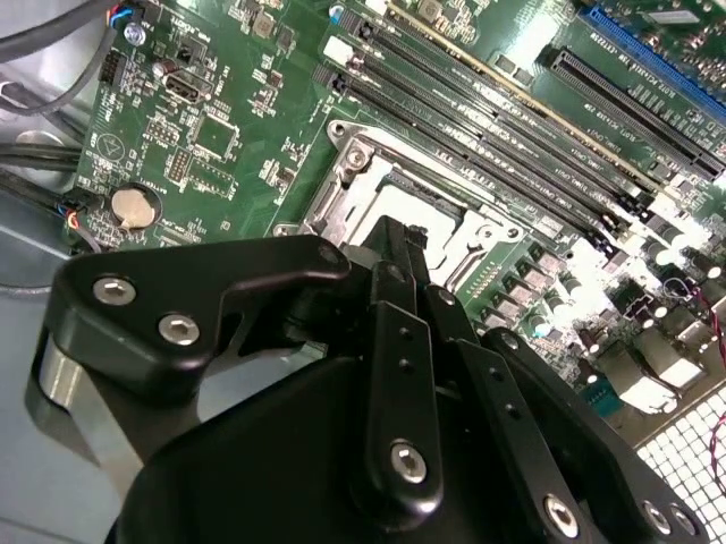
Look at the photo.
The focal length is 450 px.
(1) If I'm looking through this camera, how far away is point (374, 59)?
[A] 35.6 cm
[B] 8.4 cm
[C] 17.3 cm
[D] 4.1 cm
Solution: [C]
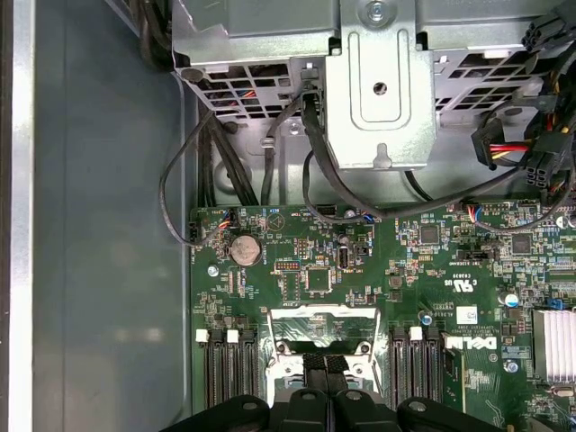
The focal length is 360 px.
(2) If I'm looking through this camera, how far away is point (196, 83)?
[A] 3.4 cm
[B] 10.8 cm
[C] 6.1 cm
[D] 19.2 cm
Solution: [D]
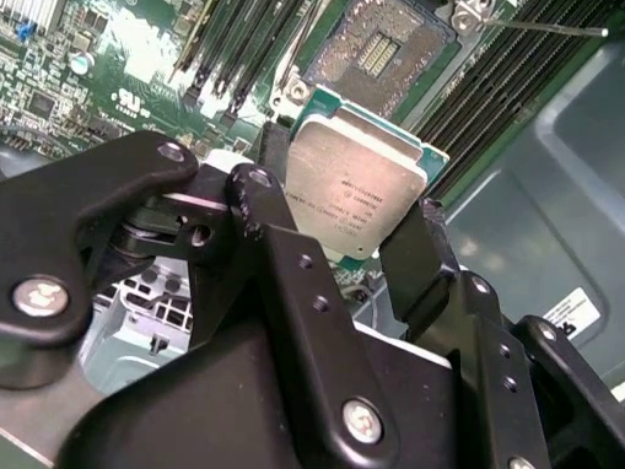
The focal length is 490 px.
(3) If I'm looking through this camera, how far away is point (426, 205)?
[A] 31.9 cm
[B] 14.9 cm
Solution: [B]
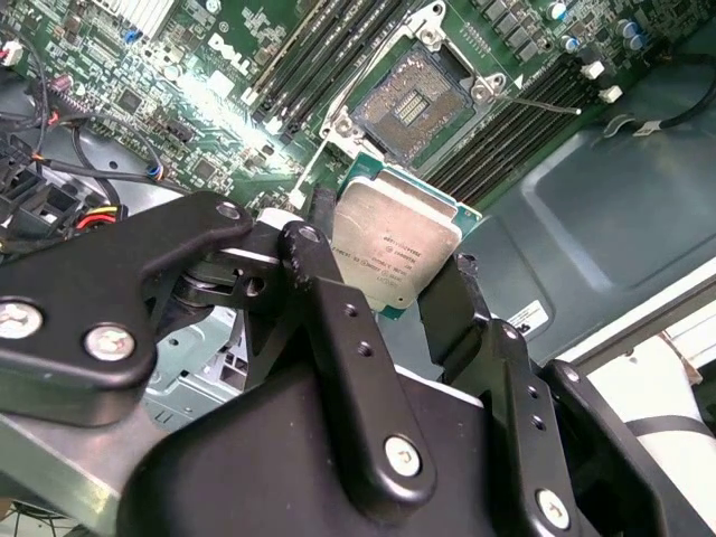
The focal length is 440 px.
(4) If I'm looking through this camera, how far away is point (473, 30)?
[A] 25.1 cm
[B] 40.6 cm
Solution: [A]
